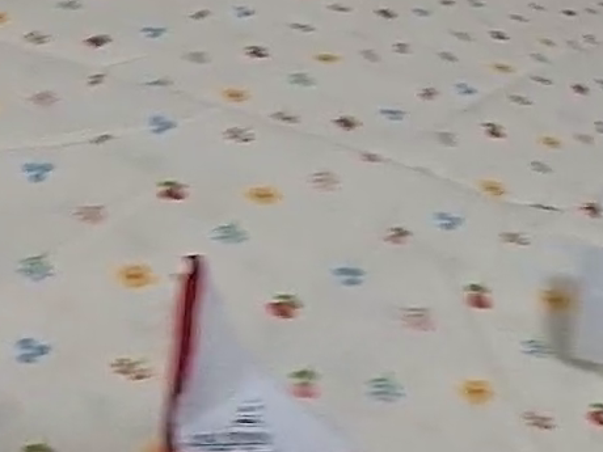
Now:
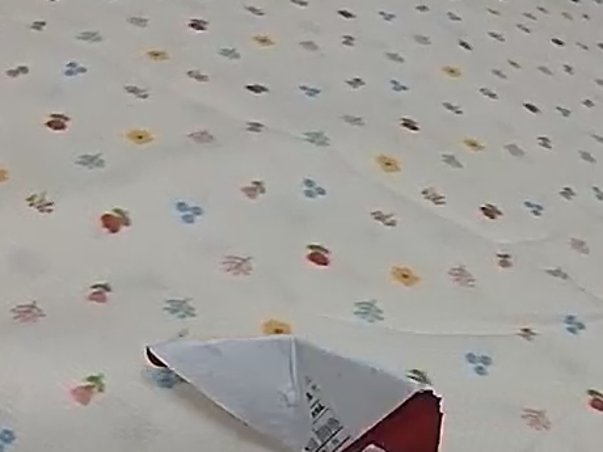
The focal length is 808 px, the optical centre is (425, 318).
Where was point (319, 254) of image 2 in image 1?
out of view
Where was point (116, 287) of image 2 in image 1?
out of view
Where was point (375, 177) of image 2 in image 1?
out of view
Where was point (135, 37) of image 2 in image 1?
out of view
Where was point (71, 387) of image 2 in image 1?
out of view
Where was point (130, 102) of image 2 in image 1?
out of view
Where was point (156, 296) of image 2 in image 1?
out of view
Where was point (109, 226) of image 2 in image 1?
out of view
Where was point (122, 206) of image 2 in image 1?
out of view
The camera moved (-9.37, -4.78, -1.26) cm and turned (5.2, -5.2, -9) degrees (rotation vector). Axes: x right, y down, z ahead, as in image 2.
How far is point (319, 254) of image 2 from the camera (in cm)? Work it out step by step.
Match in image 1: out of view, so can't triangulate
Estimated depth ≈ 22.2 cm
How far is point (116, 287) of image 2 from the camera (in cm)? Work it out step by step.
Match in image 1: out of view, so can't triangulate
Estimated depth ≈ 18.6 cm
